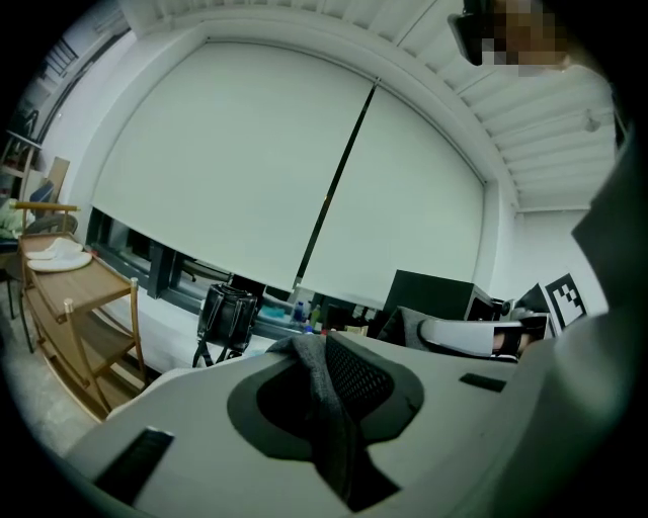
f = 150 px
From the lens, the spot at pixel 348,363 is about eight centimetres away.
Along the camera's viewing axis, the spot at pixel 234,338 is sixty-two centimetres out.
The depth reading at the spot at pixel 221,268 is sixty-eight centimetres.
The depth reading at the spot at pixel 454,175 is one hundred seven centimetres.
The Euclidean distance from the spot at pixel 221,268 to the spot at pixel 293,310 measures sixty-eight centimetres.
